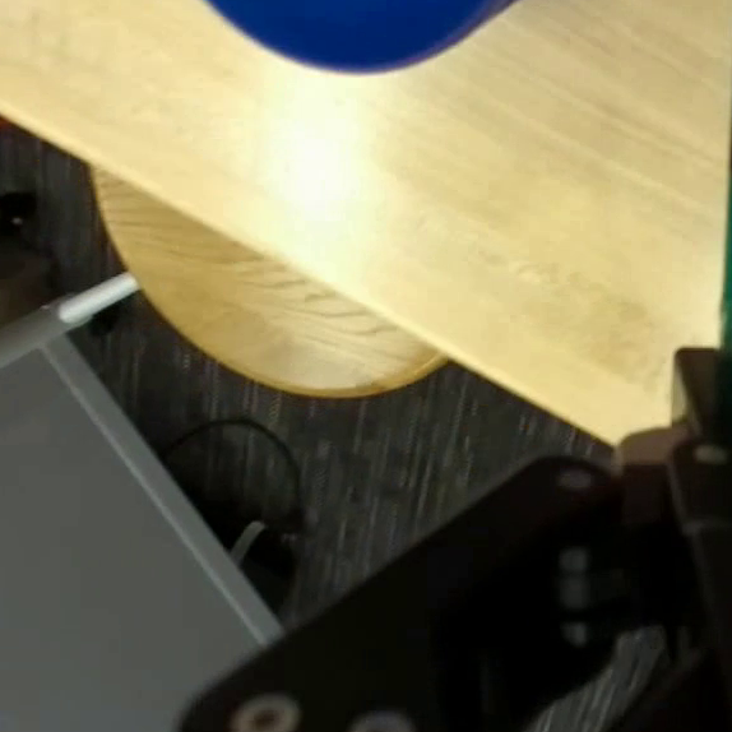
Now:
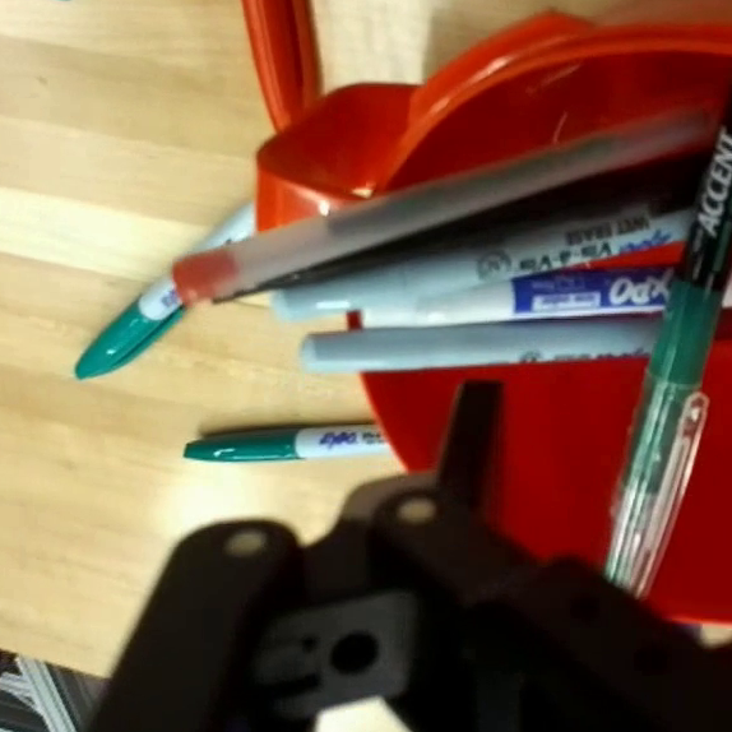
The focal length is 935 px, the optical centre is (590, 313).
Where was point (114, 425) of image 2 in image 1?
out of view
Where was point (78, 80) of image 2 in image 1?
out of view
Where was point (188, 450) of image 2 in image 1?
out of view
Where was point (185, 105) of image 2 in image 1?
out of view
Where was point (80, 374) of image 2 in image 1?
out of view
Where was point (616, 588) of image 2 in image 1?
on the gripper
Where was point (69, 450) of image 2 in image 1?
out of view
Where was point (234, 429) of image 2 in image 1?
out of view
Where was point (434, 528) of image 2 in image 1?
on the gripper
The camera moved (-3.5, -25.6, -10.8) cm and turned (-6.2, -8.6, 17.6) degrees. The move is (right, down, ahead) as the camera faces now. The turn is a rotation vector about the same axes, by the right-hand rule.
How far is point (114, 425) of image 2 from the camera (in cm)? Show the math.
Match in image 1: out of view, so can't triangulate
Depth ≈ 35.5 cm
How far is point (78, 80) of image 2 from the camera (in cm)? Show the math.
Match in image 1: out of view, so can't triangulate
Depth ≈ 27.3 cm
